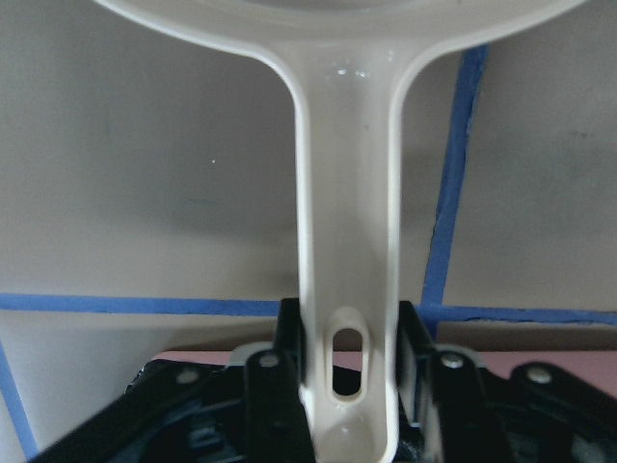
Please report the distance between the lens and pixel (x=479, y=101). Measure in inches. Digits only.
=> 7.6
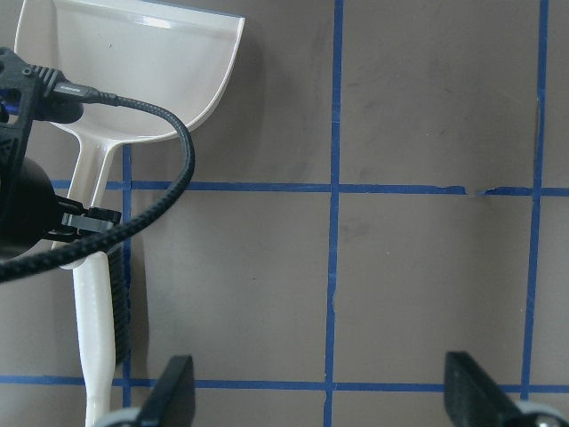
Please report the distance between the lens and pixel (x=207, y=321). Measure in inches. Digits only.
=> 19.4
